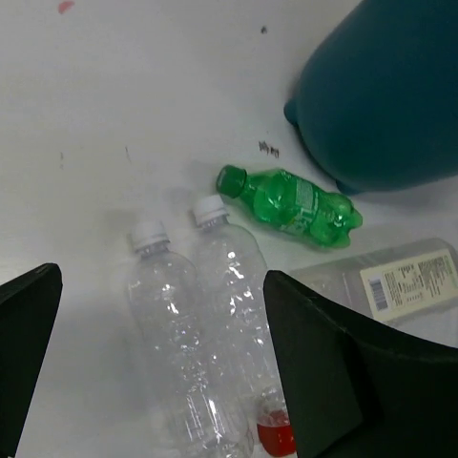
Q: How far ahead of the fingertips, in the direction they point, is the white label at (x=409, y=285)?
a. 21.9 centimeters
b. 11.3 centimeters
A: b
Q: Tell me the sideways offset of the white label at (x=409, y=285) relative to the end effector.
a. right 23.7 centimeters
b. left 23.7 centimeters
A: a
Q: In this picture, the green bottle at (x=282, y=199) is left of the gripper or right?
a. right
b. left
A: a
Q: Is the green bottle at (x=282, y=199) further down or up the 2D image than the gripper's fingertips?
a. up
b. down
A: a
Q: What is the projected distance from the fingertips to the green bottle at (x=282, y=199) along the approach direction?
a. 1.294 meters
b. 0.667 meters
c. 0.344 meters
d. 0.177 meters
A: d
